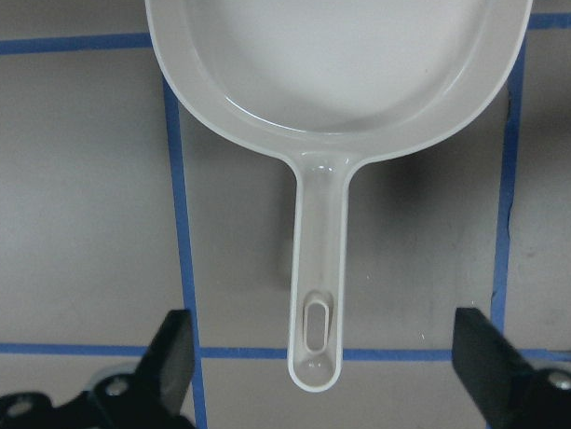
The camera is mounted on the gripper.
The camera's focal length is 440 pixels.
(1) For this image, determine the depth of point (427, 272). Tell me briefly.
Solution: From the viewpoint of this photo, point (427, 272) is 32.6cm away.
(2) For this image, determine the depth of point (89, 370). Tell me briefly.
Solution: From the viewpoint of this photo, point (89, 370) is 36.9cm away.
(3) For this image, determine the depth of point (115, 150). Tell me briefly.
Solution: From the viewpoint of this photo, point (115, 150) is 32.4cm away.
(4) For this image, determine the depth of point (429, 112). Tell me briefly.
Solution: From the viewpoint of this photo, point (429, 112) is 29.2cm away.
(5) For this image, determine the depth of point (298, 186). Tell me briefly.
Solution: From the viewpoint of this photo, point (298, 186) is 24.5cm away.
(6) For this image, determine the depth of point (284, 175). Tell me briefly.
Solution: From the viewpoint of this photo, point (284, 175) is 31.8cm away.
